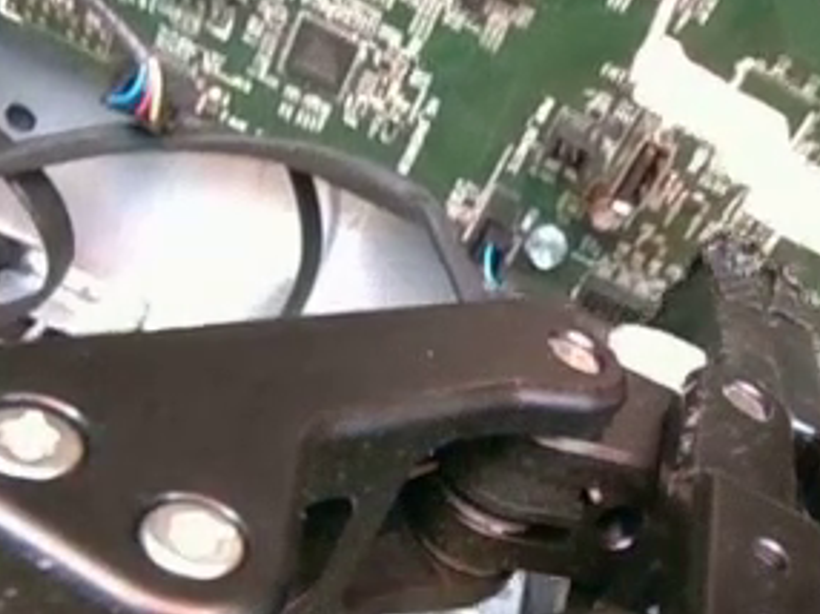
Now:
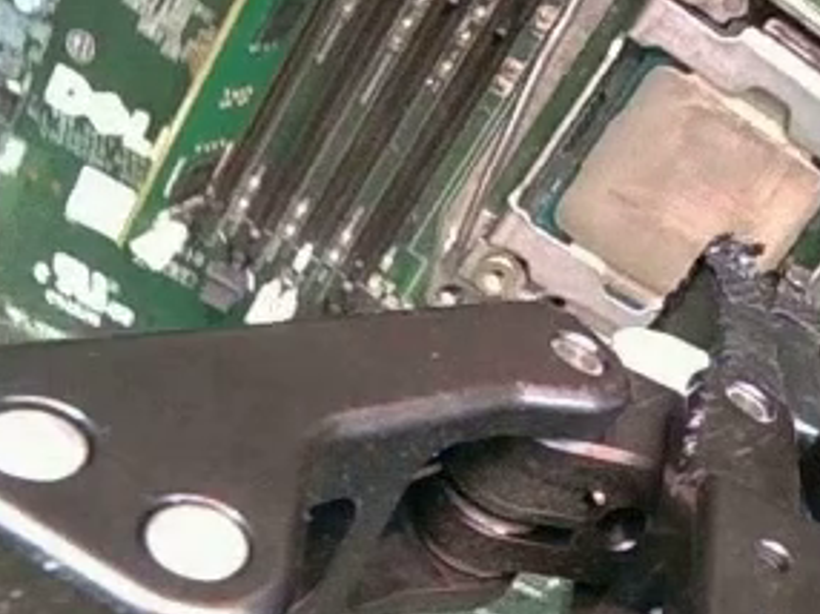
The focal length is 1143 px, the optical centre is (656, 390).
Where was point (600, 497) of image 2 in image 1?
moved
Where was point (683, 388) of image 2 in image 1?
moved
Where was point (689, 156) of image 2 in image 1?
out of view
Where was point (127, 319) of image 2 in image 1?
out of view
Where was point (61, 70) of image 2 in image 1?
out of view
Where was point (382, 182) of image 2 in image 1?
out of view
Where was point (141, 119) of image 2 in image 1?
out of view
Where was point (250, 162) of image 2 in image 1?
out of view
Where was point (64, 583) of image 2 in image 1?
on the gripper
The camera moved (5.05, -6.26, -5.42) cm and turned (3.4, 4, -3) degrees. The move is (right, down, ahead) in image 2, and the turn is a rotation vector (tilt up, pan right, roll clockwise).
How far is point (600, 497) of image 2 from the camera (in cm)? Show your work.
Same point in image 1: it moved, so can't triangulate
Depth: about 11.3 cm
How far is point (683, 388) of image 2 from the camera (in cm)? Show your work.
Same point in image 1: it moved, so can't triangulate
Depth: about 12.7 cm
